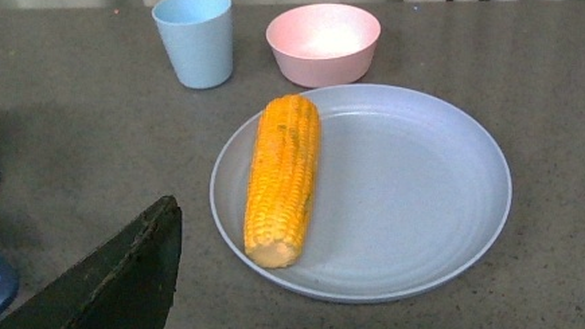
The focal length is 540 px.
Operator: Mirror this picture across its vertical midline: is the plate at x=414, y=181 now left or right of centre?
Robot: left
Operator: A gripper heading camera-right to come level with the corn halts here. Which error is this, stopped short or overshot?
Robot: overshot
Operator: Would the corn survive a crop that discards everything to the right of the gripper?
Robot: yes
